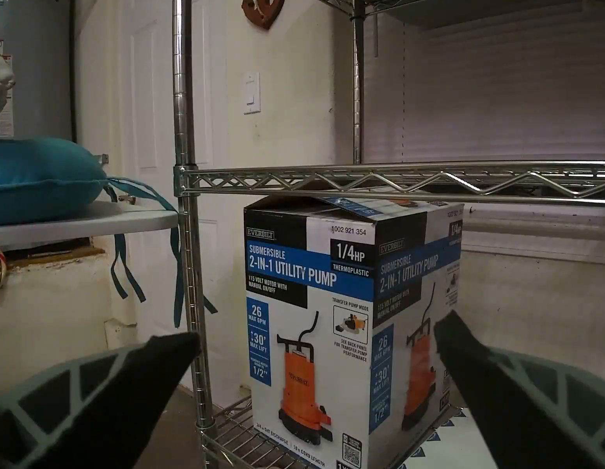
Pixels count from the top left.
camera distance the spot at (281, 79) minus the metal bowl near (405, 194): Metal bowl not visible.
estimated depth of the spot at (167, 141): 4.9 feet.
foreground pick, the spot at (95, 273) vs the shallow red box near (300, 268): Shallow red box not visible.
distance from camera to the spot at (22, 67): 5.4 feet.
